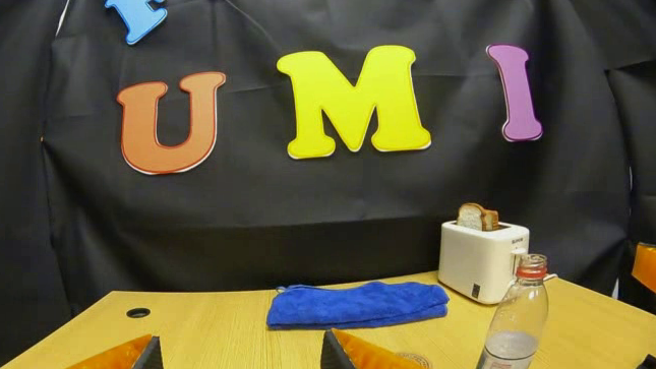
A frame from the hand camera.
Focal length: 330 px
[request] Is it the white toaster seen at [480, 257] or the wooden table seen at [209, 352] that's farther from the camera?
[reply] white toaster
[request] If you stretched a string from the wooden table seen at [209, 352] straight to the white toaster seen at [480, 257], how long would it be, in metres?
[reply] 0.512
[request] Work out how far the blue cloth seen at [357, 305] is from the camera's viewpoint. (Unit: metres)
[reply] 0.552
[request] Roughly how much farther back than the spot at pixel [384, 340] is the spot at pixel [114, 271], in metres?
[reply] 0.227
[request] Looking at this photo, what's the depth of the spot at pixel [294, 106], in metres?
[reply] 0.739
[request] how far is the spot at pixel [136, 263] from the blue cloth seen at [357, 305] in real life
(Unit: metres)
[reply] 0.559
